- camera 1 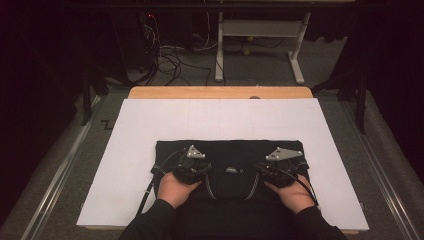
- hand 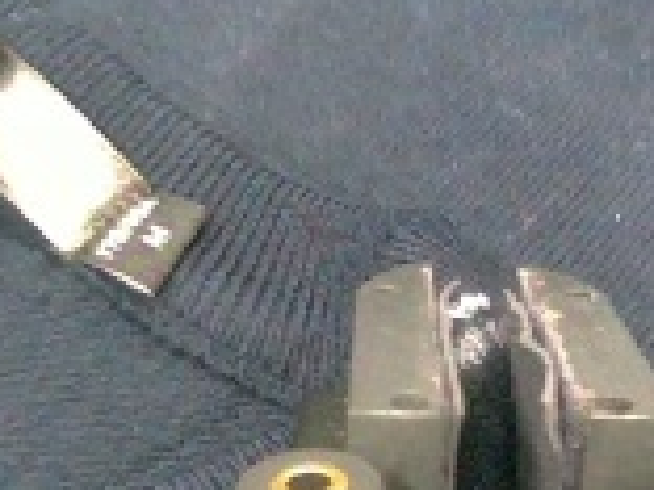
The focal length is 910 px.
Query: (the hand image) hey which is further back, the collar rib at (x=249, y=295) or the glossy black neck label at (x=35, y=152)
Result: The glossy black neck label
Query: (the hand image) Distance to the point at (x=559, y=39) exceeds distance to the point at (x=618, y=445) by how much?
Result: ~7.3 cm
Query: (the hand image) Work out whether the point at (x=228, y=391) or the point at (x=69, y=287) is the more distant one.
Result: The point at (x=69, y=287)
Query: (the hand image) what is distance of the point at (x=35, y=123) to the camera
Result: ~14.4 cm
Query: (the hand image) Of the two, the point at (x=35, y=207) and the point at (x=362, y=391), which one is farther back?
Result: The point at (x=35, y=207)
